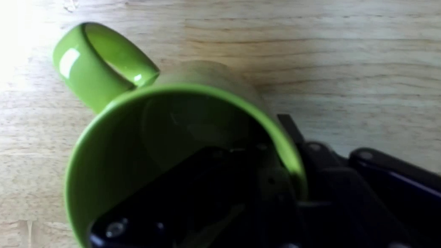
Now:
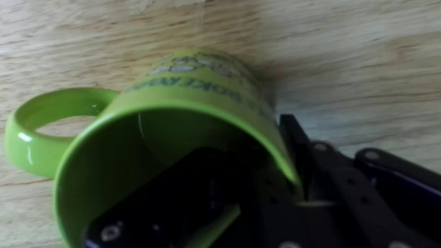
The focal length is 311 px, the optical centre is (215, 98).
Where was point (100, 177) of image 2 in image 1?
moved
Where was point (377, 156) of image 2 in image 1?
on the gripper
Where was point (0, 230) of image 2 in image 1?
out of view
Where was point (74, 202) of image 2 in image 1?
moved
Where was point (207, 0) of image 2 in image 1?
out of view
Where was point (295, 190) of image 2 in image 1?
on the gripper
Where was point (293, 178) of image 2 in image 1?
on the gripper
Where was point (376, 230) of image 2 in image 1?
on the gripper
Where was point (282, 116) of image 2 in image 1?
on the gripper
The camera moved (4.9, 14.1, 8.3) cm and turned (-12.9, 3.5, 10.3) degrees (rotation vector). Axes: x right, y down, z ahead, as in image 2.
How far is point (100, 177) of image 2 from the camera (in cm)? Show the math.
Match in image 1: it moved, so can't triangulate
Estimated depth ≈ 14.3 cm
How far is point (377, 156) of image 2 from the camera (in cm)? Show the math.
Match in image 1: it moves with the camera, so can't triangulate
Estimated depth ≈ 11.9 cm
